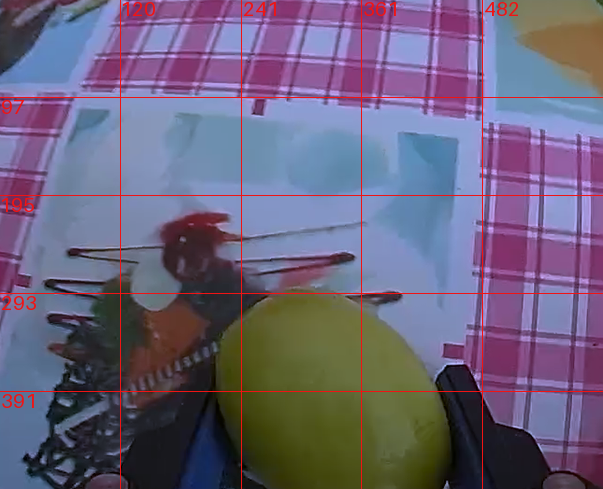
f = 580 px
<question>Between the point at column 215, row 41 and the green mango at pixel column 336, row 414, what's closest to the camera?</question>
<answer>the green mango at pixel column 336, row 414</answer>
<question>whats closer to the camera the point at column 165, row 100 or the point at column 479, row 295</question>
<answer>the point at column 479, row 295</answer>
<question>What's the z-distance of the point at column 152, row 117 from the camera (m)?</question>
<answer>roughly 0.158 metres</answer>
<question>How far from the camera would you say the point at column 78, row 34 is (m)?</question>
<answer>roughly 0.177 metres</answer>
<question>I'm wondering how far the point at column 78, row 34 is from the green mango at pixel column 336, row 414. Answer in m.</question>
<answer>roughly 0.155 metres</answer>
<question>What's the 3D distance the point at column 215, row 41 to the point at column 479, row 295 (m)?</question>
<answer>roughly 0.107 metres</answer>
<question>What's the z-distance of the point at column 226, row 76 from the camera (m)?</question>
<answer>roughly 0.160 metres</answer>
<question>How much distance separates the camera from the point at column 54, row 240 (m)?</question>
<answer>roughly 0.149 metres</answer>
